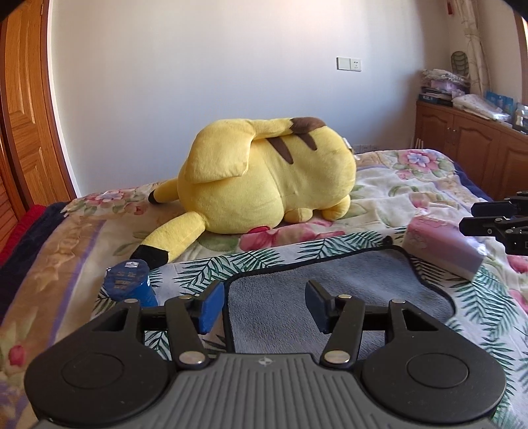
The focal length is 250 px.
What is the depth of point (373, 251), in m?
0.365
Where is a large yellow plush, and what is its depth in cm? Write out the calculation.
Pixel: (264, 178)
Edges: (219, 120), (249, 231)
Size in pixels = sqrt((249 - 219)^2 + (231 - 120)^2) = 115 px
True size ≈ 21.7 cm
Distance from the camera = focal length * true size / size in pixels = 250 * 21.7 / 115 = 47.2 cm
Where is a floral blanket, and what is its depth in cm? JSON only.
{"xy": [412, 185], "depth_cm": 62.6}
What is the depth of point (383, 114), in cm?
136.5
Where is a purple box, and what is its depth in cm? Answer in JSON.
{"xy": [442, 244], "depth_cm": 31.1}
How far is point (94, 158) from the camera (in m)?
1.225
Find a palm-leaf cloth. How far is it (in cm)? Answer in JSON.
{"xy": [264, 257], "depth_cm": 38.4}
